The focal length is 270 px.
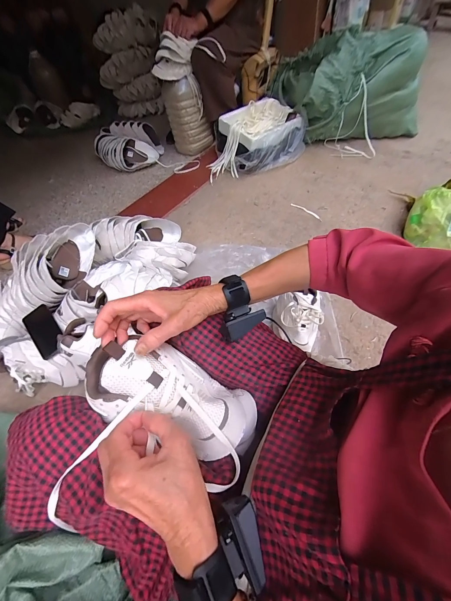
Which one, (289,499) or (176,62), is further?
(176,62)

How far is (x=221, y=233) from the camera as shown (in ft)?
3.59

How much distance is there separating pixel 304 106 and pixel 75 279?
1.26 metres

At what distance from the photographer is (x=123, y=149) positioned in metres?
1.35

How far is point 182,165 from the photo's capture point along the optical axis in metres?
1.39

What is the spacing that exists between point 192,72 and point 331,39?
73.5cm

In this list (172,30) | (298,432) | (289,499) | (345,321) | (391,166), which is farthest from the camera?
(391,166)

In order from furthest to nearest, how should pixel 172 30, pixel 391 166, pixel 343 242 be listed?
pixel 391 166
pixel 172 30
pixel 343 242

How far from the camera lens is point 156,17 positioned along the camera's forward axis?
4.986 ft

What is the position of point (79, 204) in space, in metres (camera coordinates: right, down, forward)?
(-0.699, -0.460, 1.280)

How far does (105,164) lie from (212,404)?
5.132ft

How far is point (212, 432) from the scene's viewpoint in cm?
32.6

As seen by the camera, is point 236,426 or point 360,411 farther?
point 236,426

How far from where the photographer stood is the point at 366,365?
0.79 m

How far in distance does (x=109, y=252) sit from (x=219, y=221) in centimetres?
47.2

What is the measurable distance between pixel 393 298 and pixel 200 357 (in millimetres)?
267

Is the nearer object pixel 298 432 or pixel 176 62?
pixel 298 432

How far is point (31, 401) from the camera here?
0.76 m

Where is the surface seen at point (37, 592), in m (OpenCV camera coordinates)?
(-0.241, 0.376, 0.343)

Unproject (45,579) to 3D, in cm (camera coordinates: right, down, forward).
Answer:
(-23.6, 36.6, 35.1)

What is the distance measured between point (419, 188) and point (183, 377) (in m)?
1.38

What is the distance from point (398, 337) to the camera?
0.894 ft

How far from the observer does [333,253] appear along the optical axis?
1.222ft
